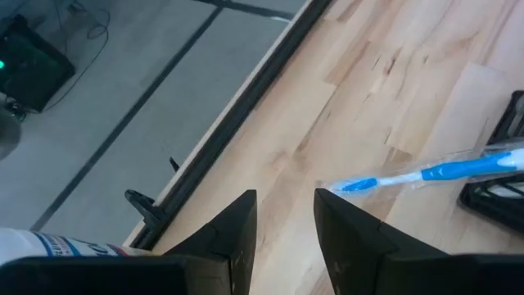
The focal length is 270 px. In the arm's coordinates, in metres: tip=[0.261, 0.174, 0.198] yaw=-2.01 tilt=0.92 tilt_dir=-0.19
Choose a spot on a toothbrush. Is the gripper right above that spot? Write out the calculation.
Toothbrush: at (504, 162)
Going straight down, the gripper lands at: (335, 262)
Offset right in the picture ≈ 0.127 m
Offset up in the picture ≈ 0.042 m
Picture right, in the arm's axes = (cos(yaw), sin(yaw)) = (cos(-2.01), sin(-2.01)) = (-0.425, -0.905)
Picture up, in the arm's axes = (-sin(yaw), cos(yaw)) = (0.905, -0.425)
Move = offset right * picture right + offset up * picture up = 0.127 * (-0.425, -0.905) + 0.042 * (0.905, -0.425) = (-0.016, -0.133) m
Target = tip + move = (0.261, 0.174) + (-0.016, -0.133) = (0.245, 0.041) m
Distance to move = sqrt((-0.016)^2 + (-0.133)^2) = 0.134 m
Lined up (within 0.02 m)? 0.134 >= 0.02, so no
